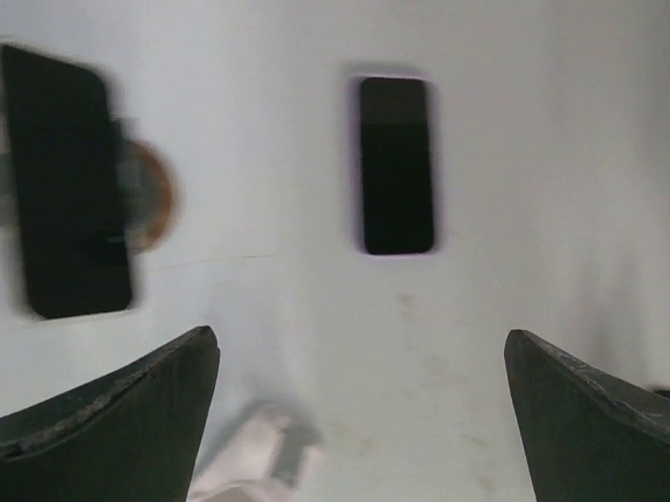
[INFO] the phone at 393,131 real width: 0.062 m
[INFO] est. length of the phone at 393,131: 0.148 m
[INFO] depth of the phone at 393,131: 0.417 m
